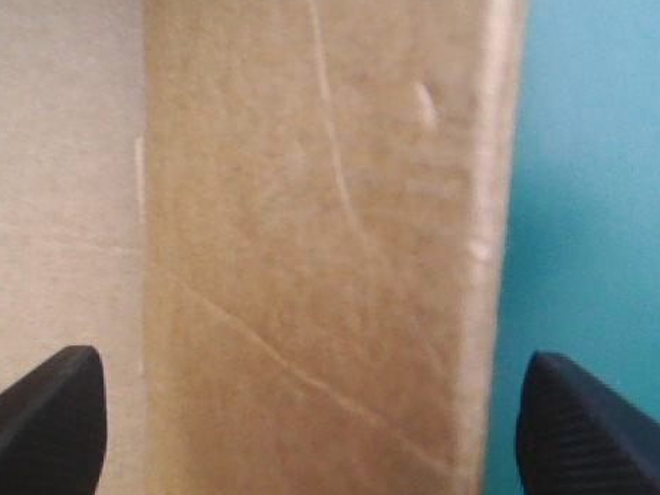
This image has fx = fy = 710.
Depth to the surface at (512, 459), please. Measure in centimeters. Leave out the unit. 20.1
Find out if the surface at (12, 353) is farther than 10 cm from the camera yes
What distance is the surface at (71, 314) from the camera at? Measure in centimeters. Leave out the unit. 20.3
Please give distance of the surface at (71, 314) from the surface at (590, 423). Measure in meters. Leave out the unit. 0.151
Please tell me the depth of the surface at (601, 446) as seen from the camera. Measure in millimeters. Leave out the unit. 96
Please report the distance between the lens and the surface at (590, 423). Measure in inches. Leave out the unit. 3.9
